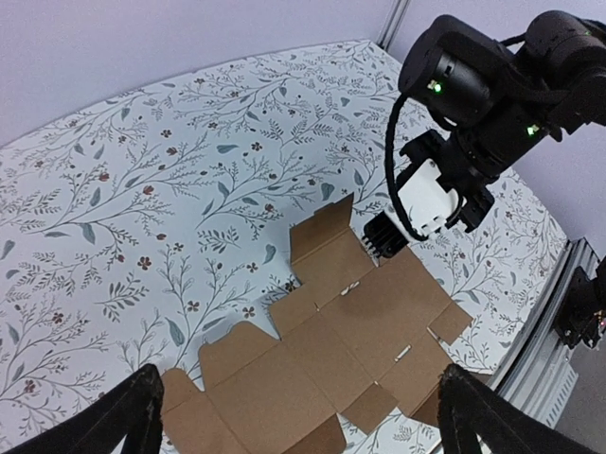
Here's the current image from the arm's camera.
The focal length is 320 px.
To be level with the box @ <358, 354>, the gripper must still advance 18.9 cm.
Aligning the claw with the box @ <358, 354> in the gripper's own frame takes 6.6 cm right and 19.6 cm down.
